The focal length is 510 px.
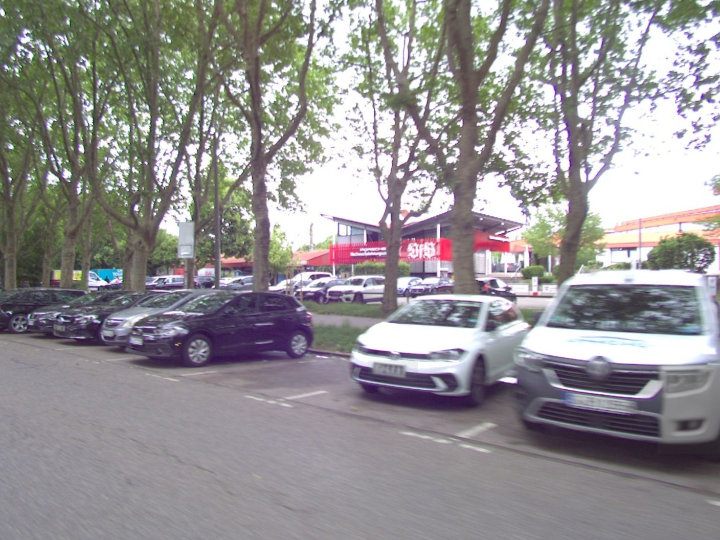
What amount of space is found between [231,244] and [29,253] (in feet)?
68.6

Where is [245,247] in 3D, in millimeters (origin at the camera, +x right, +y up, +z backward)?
(-13957, 2654, -60888)

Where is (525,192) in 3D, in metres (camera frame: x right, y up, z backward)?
(6.82, 3.16, -21.71)

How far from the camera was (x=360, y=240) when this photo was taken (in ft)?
167

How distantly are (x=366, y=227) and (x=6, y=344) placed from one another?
3924 cm

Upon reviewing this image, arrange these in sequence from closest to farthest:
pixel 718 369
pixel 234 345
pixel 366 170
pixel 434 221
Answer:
pixel 718 369, pixel 234 345, pixel 366 170, pixel 434 221

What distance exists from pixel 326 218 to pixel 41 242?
91.2 ft

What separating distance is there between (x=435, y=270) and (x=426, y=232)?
11.4 ft

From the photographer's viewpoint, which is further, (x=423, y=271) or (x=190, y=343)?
(x=423, y=271)

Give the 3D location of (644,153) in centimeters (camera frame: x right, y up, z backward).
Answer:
(1192, 478, -2238)

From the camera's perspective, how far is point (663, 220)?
211ft

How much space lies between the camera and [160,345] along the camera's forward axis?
28.9 ft

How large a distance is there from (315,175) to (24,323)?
68.7 ft

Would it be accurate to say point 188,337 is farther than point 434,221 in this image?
No

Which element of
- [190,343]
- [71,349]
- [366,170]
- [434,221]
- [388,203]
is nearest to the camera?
[190,343]

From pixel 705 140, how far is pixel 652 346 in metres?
21.2

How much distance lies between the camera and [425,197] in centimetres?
2384

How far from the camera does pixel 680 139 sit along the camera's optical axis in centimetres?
2196

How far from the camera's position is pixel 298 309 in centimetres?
1147

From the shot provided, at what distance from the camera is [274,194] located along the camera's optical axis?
118 ft

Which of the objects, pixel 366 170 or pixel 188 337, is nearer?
pixel 188 337

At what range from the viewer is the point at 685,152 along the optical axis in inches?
872

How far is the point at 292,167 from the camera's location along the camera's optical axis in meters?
30.0
